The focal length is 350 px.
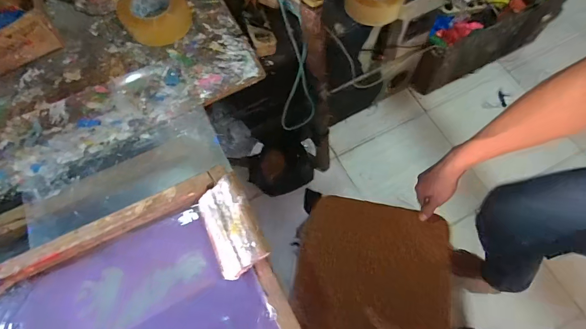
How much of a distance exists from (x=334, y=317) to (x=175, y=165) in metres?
0.41

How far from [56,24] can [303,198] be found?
0.81 meters

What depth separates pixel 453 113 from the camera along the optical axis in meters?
1.32

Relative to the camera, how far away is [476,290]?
1043 millimetres

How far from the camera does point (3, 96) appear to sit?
650mm

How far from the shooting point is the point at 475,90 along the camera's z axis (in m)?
1.32

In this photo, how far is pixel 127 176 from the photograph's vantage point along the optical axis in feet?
2.01

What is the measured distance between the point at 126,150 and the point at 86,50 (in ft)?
0.78

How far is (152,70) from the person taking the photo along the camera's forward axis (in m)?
0.67

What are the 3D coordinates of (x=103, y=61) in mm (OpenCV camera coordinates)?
(-370, -201, 688)

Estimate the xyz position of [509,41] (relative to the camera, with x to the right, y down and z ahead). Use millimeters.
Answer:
(781, -443, 1270)

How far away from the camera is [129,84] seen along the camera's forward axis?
665 millimetres

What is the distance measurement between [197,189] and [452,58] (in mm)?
1091

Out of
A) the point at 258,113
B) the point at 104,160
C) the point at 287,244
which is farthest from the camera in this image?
the point at 287,244

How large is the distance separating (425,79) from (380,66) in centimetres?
28.5

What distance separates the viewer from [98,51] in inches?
27.35

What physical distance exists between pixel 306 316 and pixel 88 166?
48.1cm

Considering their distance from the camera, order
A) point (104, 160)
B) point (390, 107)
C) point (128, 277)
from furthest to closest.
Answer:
point (390, 107)
point (104, 160)
point (128, 277)

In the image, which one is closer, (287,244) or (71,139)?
(71,139)

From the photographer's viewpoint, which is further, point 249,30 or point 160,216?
point 249,30

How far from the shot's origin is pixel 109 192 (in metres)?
0.60

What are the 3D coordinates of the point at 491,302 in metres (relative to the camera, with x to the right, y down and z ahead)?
(0.578, 0.403, 1.026)

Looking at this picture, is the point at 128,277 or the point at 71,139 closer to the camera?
the point at 128,277
